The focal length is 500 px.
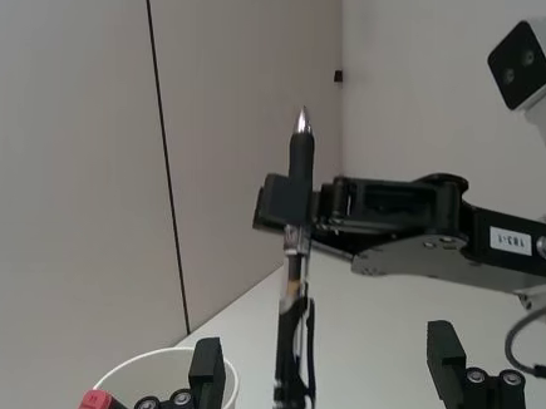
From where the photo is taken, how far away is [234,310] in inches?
24.39

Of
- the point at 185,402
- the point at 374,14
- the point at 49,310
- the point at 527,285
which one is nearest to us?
the point at 185,402

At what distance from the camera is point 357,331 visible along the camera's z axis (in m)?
0.567

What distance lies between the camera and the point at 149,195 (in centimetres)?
49.5

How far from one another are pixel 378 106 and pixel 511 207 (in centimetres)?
26.0

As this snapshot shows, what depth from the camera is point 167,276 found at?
53.1 cm

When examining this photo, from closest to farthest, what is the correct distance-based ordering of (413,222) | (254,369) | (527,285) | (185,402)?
1. (185,402)
2. (413,222)
3. (527,285)
4. (254,369)

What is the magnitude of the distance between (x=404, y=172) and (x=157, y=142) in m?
0.452

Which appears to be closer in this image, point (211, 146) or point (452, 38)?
point (211, 146)

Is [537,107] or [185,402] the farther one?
[537,107]

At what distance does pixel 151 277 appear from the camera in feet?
1.681

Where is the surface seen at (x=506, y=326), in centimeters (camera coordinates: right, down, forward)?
(28.3, 14.8, 58.6)

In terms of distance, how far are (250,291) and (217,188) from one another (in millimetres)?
158

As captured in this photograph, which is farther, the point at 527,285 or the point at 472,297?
the point at 472,297

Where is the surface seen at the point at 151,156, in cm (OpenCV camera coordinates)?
(-11.8, -4.8, 49.0)

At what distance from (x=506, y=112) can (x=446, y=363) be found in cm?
63.1

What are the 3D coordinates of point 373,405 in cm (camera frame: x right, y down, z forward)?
(9.2, 18.3, 45.2)

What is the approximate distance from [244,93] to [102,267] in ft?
0.868

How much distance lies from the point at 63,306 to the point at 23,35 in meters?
0.220

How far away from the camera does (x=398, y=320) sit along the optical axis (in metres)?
0.587

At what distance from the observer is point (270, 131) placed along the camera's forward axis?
0.656 m

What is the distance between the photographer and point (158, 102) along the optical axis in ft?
1.602

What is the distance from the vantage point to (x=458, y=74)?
70.6cm
